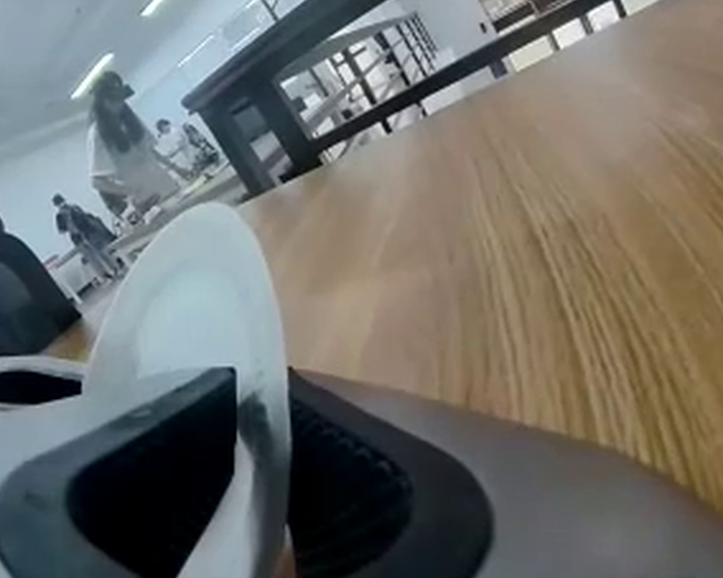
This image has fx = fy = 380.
Distance from camera to the spot at pixel (67, 92): does it exceed 200 centimeters? yes
Distance from camera to the spot at pixel (339, 370): does it exceed 40 centimeters? no
Distance from camera to the spot at pixel (556, 314): does it exceed 40 centimeters? no
Distance from camera to the spot at pixel (24, 21): does it exceed 650 centimeters? no
Distance from camera to the spot at pixel (220, 123): does it exceed 40 centimeters? yes
Distance from camera to the spot at pixel (304, 34): does it exceed 30 centimeters? yes
Taking depth into account, what's the distance between the spot at pixel (556, 314) and the spot at pixel (339, 370)? A rough figure will do. 11 centimeters
Distance of the spot at pixel (329, 281) from the lens? A rough figure will do. 31 centimeters
